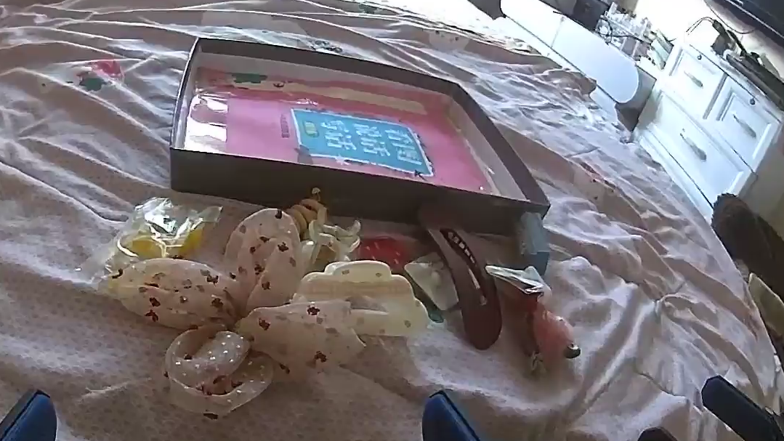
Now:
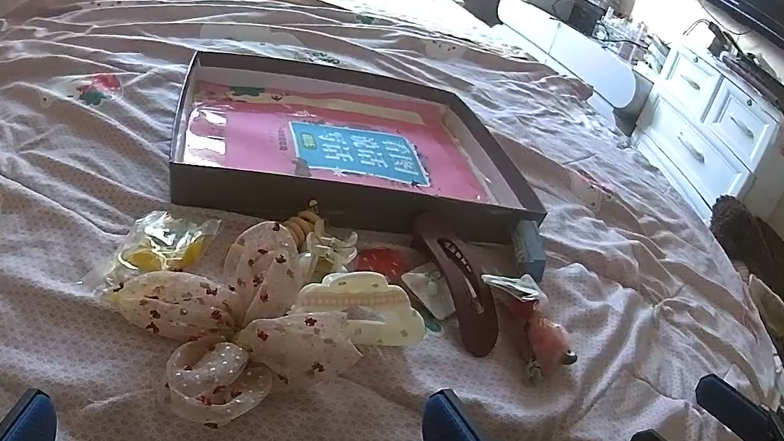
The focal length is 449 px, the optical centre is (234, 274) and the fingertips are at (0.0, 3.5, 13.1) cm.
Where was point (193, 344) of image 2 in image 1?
[193, 332]
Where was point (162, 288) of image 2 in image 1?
[161, 275]
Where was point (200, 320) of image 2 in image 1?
[201, 308]
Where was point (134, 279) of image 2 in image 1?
[132, 266]
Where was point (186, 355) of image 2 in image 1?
[186, 344]
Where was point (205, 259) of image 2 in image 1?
[206, 246]
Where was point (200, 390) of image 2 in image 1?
[200, 380]
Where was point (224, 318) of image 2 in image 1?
[225, 306]
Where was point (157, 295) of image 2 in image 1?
[156, 282]
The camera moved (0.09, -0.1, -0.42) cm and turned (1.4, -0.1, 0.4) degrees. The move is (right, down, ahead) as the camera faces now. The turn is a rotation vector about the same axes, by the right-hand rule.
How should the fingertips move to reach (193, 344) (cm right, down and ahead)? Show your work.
Match in image 1: (193, 332)
Lens distortion: small
Without the rotation = (193, 332) rotated by (-1.4, 0.1, -0.4) degrees = (194, 343)
Parallax in x = 194 - 193 = 1 px, too small to triangulate
Estimated depth ≈ 20.2 cm
Right of the camera = (x - centre x) × depth / focal length = (193 - 234) × 20.2 / 449 = -1.8 cm
Down from the camera = (y - centre y) × depth / focal length = (344 - 274) × 20.2 / 449 = 3.1 cm
From the fingertips = (right, down, depth) - fingertips = (-1.8, 3.1, 20.2) - (0.0, 3.5, 13.1) = (-1.8, -0.4, 7.1) cm
Between the fingers? no
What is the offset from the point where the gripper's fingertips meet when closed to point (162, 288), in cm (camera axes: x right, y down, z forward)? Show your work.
Match in image 1: (161, 275)
Lens distortion: small
Without the rotation = (161, 275) rotated by (-1.4, 0.1, -0.4) degrees = (162, 286)
Parallax in y = 286 - 288 = -2 px, too small to triangulate
Estimated depth ≈ 21.5 cm
Right of the camera = (x - centre x) × depth / focal length = (162 - 234) × 21.5 / 449 = -3.4 cm
Down from the camera = (y - centre y) × depth / focal length = (288 - 274) × 21.5 / 449 = 0.7 cm
From the fingertips = (right, down, depth) - fingertips = (-3.4, 0.7, 21.5) - (0.0, 3.5, 13.1) = (-3.4, -2.8, 8.4) cm
Between the fingers? no
